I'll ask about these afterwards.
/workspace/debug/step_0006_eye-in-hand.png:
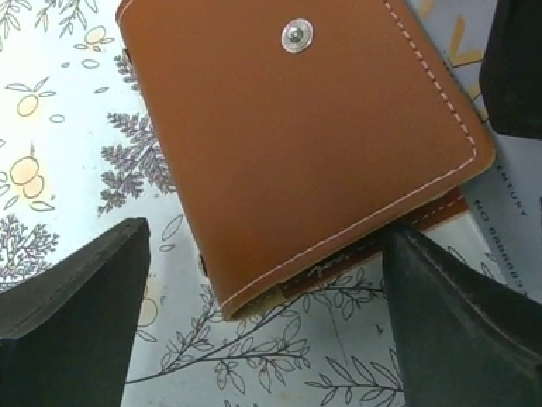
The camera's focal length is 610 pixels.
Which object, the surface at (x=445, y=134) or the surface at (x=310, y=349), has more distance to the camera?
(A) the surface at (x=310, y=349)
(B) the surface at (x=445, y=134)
A
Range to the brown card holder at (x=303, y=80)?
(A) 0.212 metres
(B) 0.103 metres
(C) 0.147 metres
C
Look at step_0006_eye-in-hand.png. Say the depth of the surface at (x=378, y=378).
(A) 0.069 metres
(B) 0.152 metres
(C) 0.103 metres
B
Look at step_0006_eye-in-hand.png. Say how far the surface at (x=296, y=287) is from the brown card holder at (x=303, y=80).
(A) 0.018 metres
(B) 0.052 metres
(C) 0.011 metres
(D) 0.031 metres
B
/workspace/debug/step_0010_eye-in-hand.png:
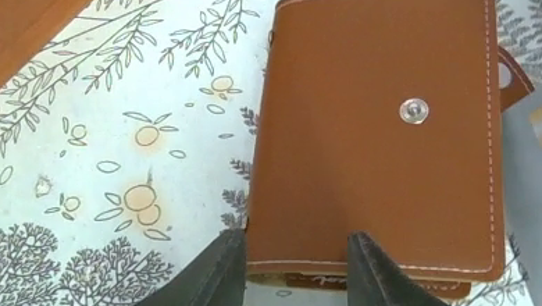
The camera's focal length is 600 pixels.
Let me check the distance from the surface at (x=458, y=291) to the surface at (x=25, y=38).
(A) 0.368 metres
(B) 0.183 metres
B
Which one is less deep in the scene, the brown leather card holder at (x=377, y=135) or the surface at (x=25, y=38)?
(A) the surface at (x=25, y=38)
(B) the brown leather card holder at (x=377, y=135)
B
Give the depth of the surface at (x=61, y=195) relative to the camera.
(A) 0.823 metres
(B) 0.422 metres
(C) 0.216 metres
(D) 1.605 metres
C
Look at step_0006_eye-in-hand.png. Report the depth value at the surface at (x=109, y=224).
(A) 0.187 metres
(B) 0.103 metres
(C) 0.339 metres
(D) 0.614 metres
A
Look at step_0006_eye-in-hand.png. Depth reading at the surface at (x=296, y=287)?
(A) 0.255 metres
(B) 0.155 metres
B
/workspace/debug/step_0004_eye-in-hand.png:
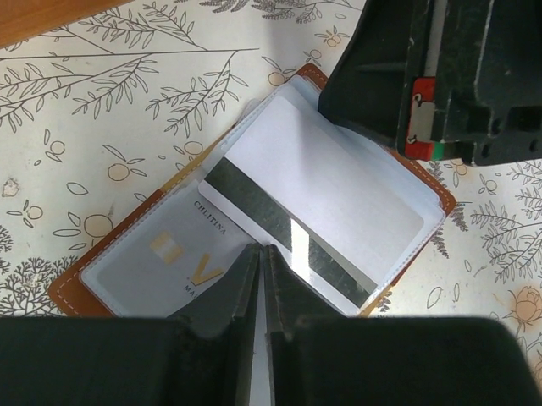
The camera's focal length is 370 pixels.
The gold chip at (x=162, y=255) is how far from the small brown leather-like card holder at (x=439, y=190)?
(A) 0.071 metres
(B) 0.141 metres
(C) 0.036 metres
B
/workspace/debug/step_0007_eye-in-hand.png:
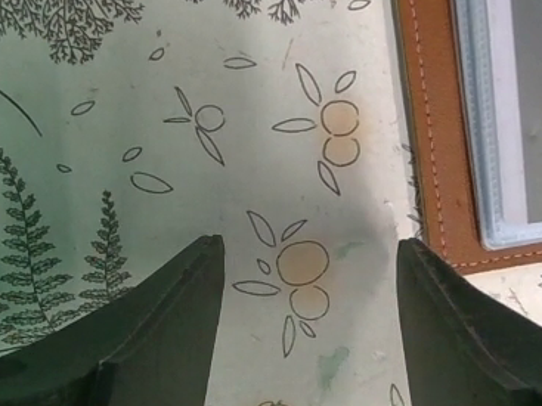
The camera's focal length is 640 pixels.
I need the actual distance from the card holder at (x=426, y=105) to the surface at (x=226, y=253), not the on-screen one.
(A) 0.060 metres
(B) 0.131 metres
A
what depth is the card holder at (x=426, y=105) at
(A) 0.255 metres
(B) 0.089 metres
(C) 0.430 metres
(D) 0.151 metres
D
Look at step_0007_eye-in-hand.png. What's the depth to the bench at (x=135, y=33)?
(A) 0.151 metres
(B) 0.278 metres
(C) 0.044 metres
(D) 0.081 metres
A
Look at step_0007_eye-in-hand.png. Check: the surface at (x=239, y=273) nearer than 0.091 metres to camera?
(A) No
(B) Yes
A
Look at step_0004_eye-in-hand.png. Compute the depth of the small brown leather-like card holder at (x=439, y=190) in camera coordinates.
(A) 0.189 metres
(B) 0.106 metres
A
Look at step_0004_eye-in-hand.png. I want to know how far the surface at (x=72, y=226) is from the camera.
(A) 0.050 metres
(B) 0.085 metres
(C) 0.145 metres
C
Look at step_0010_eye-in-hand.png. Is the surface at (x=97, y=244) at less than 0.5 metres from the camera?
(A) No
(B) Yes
B
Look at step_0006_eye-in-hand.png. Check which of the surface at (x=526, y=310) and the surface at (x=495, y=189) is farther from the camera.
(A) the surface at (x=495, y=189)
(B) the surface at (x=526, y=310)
A
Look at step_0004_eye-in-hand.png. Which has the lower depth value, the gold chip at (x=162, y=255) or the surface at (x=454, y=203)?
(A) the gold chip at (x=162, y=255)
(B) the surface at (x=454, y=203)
A
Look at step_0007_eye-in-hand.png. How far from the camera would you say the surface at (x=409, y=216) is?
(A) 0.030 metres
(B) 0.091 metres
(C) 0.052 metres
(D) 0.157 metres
D
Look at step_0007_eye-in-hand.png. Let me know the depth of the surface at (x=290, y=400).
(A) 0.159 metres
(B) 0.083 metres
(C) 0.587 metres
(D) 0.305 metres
A
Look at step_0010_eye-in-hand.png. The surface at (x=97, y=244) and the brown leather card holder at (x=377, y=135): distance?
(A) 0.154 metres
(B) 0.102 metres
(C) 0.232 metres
B
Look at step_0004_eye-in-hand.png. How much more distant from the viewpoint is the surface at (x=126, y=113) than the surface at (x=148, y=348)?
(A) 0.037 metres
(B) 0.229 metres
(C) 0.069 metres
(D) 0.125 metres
D
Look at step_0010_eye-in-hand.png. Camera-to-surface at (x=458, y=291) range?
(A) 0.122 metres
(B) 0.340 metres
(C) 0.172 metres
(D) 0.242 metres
C
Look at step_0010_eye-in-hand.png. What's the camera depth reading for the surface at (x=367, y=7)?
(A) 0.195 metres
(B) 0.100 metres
A
